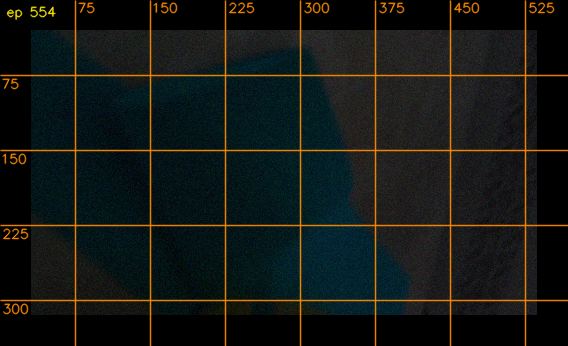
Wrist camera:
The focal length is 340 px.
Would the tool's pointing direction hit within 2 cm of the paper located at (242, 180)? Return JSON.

{"answer": false}

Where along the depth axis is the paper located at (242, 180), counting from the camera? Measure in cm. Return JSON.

{"answer_cm": 7.9}

